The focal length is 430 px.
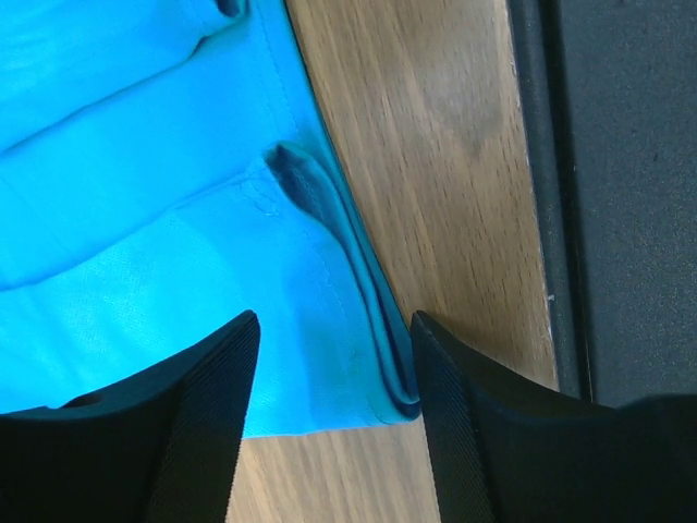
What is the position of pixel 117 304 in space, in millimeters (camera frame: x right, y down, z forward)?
(-116, 19, 209)

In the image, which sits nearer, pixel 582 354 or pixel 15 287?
pixel 582 354

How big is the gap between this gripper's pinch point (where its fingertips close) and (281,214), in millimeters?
45

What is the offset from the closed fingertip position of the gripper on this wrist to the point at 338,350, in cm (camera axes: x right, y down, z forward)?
(0.1, 1.4, 1.6)

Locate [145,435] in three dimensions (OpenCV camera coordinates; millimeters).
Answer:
(-33, 27, 69)

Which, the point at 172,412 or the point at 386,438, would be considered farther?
the point at 386,438

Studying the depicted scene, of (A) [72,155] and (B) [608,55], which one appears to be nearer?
(B) [608,55]

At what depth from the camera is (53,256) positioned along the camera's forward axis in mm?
224

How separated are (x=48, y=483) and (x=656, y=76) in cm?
14.8

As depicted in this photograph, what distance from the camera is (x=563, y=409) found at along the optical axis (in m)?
0.066

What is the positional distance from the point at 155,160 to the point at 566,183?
0.518ft

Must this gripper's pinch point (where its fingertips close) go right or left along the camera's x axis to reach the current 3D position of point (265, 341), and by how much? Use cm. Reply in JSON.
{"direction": "left", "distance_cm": 3.0}

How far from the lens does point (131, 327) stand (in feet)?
0.688

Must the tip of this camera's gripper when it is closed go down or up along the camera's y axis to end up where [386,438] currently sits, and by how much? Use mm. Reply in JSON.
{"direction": "down", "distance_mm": 50}

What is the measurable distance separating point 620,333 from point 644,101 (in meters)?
0.065

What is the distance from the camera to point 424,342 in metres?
0.126

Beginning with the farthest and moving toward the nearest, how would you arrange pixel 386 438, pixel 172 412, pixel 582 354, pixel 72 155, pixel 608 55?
pixel 72 155 → pixel 386 438 → pixel 582 354 → pixel 608 55 → pixel 172 412

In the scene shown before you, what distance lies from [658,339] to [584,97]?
7.2 cm

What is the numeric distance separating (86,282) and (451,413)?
20.0 cm

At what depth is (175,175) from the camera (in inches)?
7.00

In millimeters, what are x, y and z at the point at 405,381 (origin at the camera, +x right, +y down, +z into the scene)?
(20, 43, 159)

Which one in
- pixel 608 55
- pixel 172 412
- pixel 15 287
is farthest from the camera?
pixel 15 287

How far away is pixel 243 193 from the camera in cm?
16.5

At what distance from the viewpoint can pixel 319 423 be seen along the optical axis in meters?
0.179

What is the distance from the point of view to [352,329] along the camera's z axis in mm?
161

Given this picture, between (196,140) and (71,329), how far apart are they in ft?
0.459

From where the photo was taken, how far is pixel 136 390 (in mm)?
80
